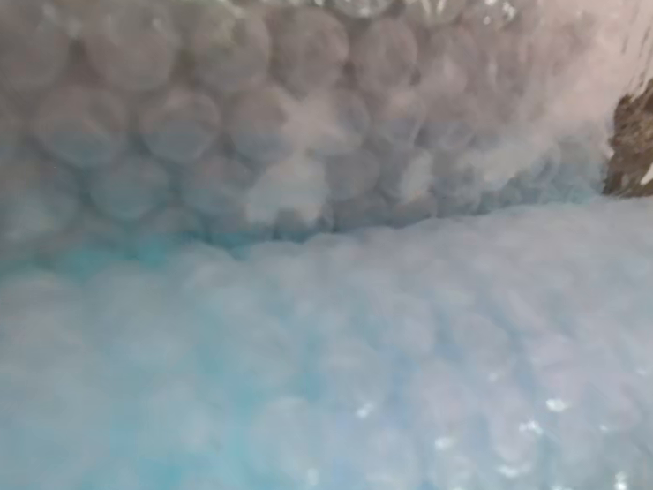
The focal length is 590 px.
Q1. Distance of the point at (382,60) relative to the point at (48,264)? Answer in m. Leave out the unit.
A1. 0.052

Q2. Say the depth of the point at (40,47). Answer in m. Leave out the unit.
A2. 0.072

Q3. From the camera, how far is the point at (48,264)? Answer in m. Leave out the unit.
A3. 0.086

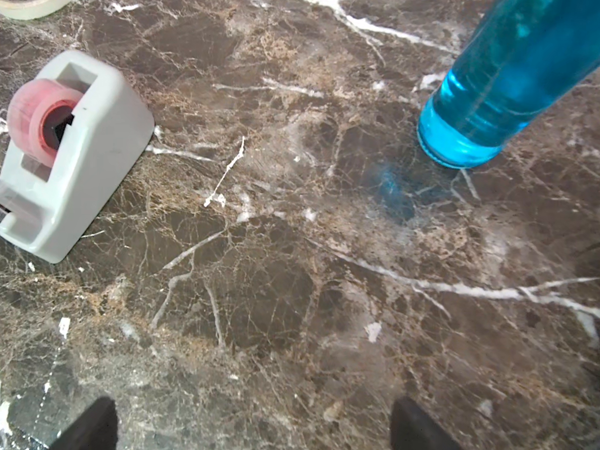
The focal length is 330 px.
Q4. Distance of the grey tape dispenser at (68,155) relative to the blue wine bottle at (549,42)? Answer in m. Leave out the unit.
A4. 0.239

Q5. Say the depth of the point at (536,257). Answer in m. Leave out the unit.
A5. 0.227

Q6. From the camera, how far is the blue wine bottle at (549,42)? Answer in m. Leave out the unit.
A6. 0.151

